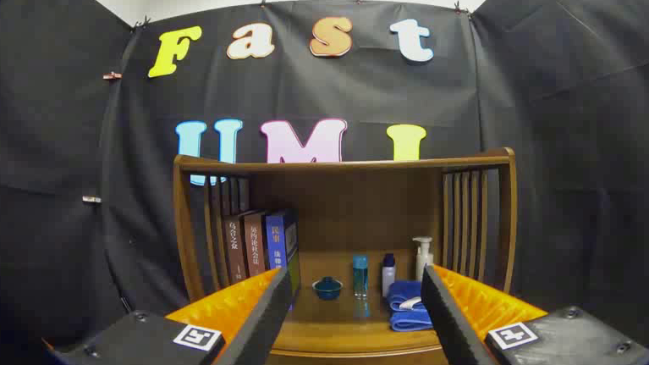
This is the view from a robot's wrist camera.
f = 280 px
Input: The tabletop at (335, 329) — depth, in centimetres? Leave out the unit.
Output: 49
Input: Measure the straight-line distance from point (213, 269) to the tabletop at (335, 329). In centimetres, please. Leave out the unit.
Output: 28
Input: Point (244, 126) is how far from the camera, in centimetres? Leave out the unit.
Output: 107
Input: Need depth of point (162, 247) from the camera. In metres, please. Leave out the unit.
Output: 1.11
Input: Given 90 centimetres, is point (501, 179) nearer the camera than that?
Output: Yes
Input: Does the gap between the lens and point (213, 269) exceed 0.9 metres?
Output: No
